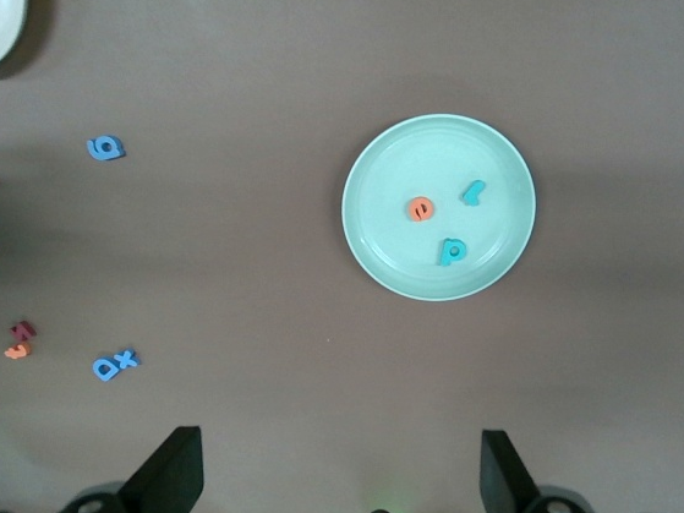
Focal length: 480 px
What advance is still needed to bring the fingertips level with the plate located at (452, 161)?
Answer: Close to 34.2 cm.
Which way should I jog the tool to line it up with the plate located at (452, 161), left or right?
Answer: Right.
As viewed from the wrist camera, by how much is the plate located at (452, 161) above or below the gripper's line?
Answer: 13.1 cm up in the tool frame.
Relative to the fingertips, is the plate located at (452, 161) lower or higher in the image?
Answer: In the image, the plate located at (452, 161) appears higher than the fingertips.
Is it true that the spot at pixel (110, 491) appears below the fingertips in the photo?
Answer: Yes.
